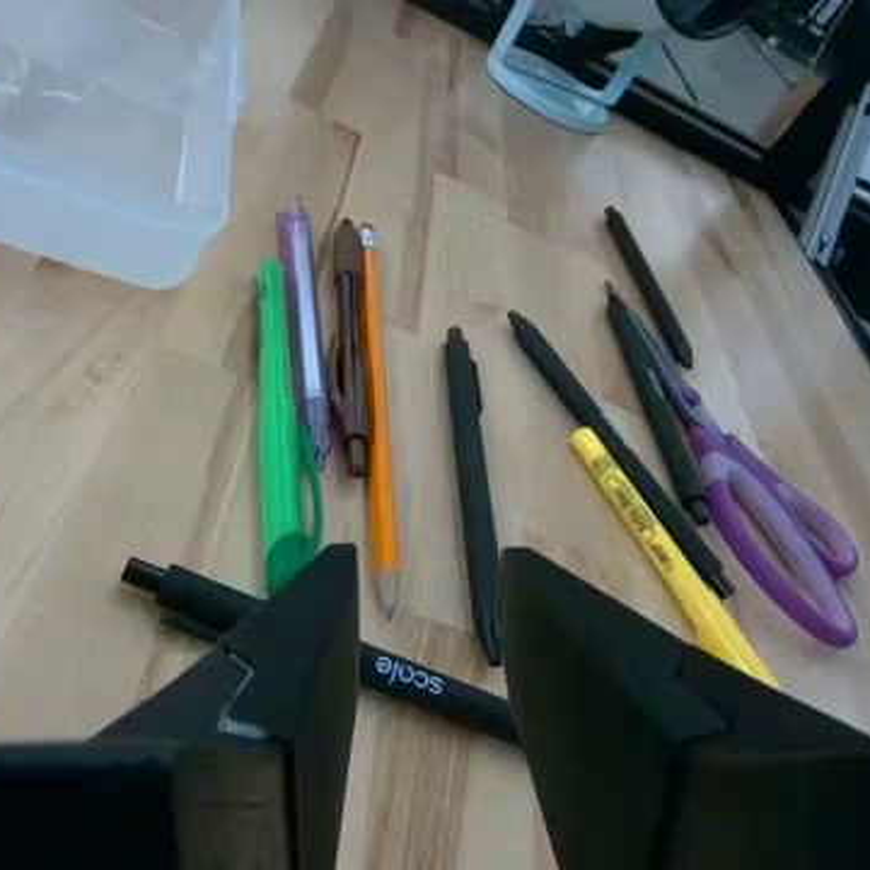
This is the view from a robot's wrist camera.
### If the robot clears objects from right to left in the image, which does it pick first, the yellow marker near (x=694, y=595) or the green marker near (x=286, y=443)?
The yellow marker

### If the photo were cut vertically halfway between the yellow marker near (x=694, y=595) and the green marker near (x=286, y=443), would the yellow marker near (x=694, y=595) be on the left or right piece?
Right

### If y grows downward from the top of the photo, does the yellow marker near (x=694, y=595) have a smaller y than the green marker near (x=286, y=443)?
No

